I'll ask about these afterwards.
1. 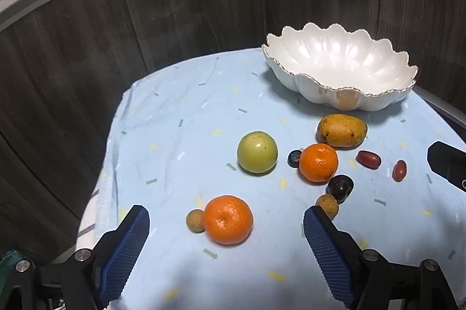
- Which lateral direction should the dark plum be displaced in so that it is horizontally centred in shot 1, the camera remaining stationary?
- left
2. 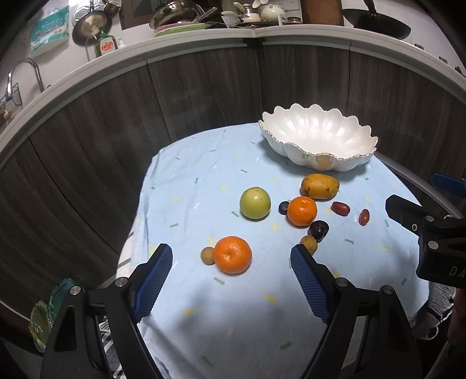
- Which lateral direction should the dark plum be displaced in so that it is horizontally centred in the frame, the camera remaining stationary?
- left
